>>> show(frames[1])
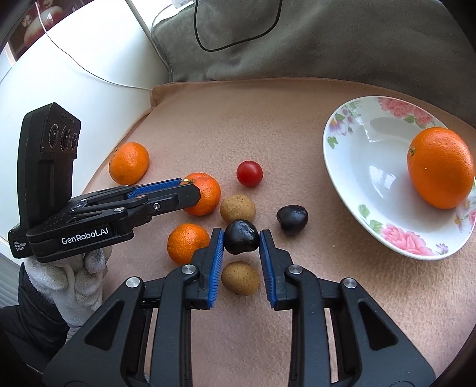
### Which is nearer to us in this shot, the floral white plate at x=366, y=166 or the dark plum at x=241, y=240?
The dark plum

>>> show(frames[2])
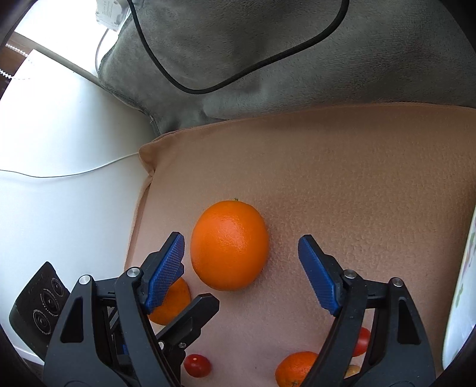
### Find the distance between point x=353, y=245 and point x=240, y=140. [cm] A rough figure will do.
Roughly 16 centimetres

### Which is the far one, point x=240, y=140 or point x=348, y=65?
Point x=240, y=140

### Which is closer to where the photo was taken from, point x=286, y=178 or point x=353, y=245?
Point x=353, y=245

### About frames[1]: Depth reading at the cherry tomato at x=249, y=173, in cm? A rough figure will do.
Roughly 16 centimetres

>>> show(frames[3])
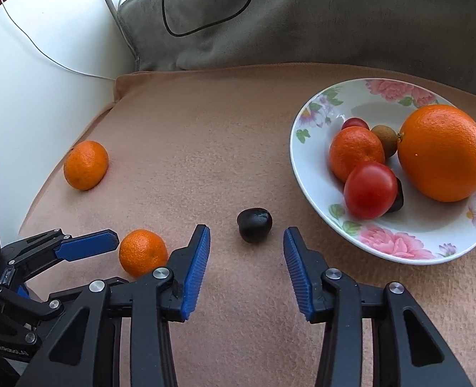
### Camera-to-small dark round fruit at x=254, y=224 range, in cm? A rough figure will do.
Roughly 14 centimetres

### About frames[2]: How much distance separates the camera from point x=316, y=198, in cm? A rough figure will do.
Roughly 14 centimetres

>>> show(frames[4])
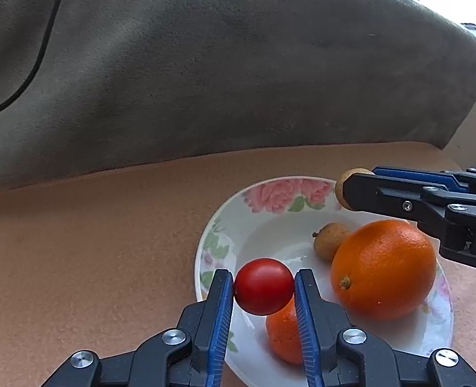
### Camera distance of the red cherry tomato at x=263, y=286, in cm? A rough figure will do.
Roughly 11 centimetres

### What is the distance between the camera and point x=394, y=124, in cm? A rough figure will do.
Roughly 32 centimetres

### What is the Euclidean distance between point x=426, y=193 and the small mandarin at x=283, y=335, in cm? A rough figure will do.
Roughly 10 centimetres

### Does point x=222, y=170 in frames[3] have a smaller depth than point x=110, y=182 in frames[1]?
Yes

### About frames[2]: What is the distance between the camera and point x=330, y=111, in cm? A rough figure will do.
Roughly 15 centimetres

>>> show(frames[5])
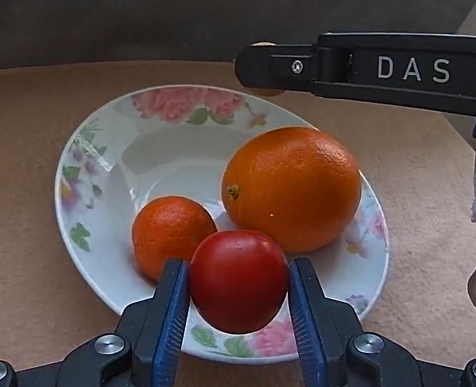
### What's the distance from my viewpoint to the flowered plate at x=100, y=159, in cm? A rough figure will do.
Roughly 20 centimetres

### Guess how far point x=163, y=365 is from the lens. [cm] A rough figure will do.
Roughly 8 centimetres

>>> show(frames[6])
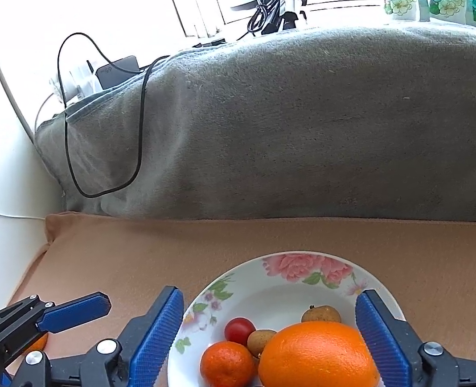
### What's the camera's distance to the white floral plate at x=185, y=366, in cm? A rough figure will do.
Roughly 18 centimetres

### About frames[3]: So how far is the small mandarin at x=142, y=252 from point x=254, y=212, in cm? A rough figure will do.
Roughly 8 centimetres

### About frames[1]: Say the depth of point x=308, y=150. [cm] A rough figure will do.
Roughly 18 centimetres

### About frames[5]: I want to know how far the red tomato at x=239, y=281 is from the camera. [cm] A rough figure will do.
Roughly 11 centimetres

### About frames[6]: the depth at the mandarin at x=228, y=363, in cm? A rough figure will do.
Roughly 16 centimetres

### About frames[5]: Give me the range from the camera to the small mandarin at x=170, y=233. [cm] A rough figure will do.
Roughly 16 centimetres

